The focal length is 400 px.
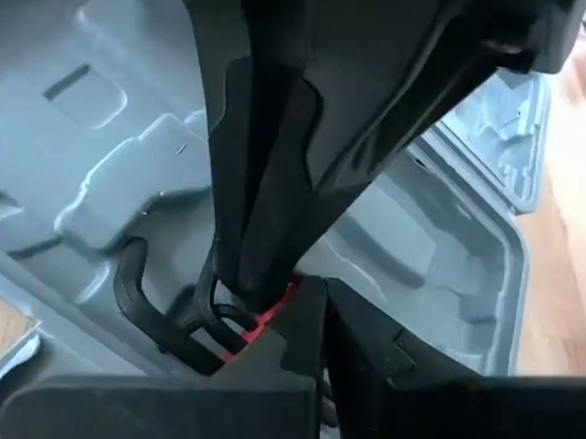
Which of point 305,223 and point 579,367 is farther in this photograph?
point 579,367

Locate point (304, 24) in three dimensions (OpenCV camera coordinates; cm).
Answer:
(0.2, -2.8, 5.6)

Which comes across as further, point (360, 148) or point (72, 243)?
point (72, 243)

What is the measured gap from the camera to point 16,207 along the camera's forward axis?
8.7 cm

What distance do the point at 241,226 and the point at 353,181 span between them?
2.4 centimetres

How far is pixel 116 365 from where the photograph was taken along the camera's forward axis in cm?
8.0

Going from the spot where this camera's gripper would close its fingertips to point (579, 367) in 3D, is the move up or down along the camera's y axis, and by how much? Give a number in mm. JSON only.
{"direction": "down", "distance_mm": 44}

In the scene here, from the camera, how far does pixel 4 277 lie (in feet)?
0.25

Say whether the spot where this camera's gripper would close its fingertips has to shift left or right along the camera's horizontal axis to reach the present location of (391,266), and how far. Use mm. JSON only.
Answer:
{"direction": "right", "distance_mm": 25}

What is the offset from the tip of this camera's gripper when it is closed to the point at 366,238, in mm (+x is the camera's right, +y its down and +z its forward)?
(16, -14, 17)

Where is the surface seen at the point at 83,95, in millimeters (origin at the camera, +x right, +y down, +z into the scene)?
(-55, -32, 101)

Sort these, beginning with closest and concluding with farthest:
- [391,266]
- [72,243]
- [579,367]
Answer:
[72,243] → [391,266] → [579,367]

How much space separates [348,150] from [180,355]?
5.9 cm

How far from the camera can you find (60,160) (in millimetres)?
94

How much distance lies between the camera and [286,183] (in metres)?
0.07

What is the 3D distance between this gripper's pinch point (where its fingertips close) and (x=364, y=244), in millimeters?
26

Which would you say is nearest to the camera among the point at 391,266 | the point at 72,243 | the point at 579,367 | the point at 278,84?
the point at 278,84

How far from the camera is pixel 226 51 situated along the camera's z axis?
0.07 m

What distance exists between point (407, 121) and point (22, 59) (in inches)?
3.65

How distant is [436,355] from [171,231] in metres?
0.07

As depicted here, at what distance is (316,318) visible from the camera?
0.08 meters

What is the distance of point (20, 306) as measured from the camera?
0.246ft

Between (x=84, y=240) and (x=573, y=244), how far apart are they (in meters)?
0.22

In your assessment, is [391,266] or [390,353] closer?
[390,353]

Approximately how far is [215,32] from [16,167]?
0.192ft

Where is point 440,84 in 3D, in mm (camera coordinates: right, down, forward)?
(25, -23, 69)

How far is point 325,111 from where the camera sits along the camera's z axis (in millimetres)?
62
